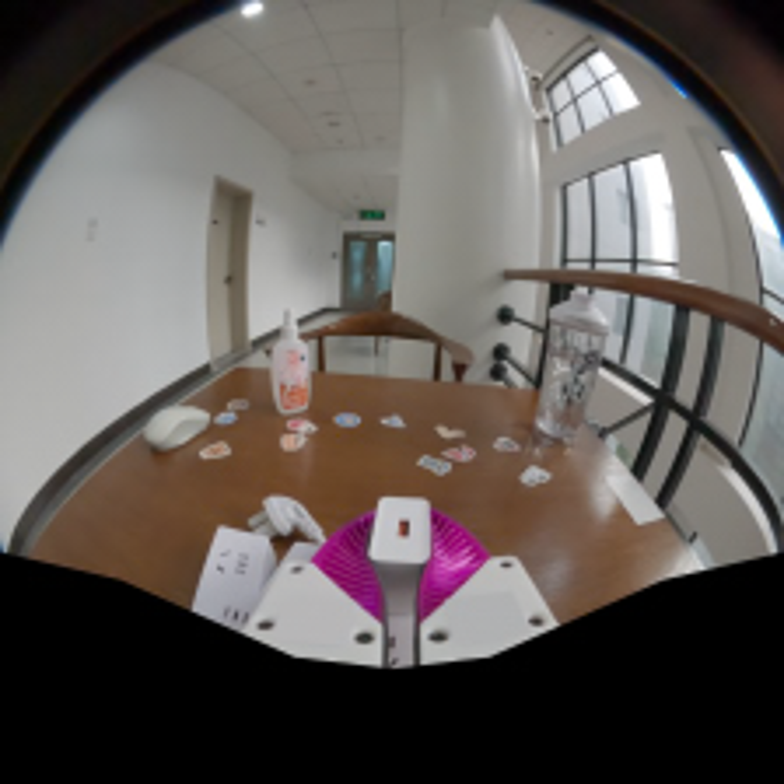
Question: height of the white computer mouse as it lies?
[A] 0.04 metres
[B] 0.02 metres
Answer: A

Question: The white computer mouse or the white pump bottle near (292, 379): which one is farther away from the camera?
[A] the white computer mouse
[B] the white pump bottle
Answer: B

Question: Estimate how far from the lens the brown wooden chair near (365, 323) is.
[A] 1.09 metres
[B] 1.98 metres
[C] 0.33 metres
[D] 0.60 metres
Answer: A

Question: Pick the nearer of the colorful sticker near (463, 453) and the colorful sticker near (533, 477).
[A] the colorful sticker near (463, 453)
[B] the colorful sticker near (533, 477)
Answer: B

